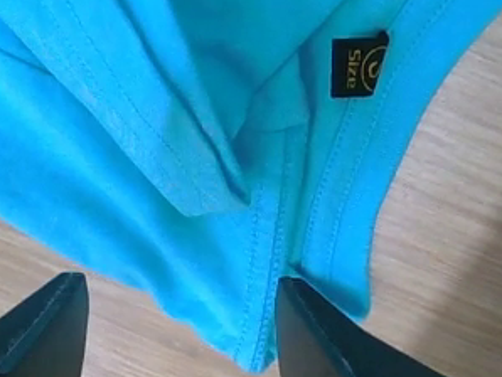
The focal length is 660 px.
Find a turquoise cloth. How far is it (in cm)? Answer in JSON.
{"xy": [69, 15], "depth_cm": 18.0}
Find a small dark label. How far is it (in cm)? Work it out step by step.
Location: (357, 58)
Opposite edges: (359, 37), (359, 96)
Span in the image = 96 - 37 = 59 px
Physical span: about 1.7 cm
Distance from the camera = focal length * physical span / span in the image = 660 * 1.7 / 59 = 19.0 cm
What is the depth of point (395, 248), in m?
0.215
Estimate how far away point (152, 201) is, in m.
0.210
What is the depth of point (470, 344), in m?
0.225
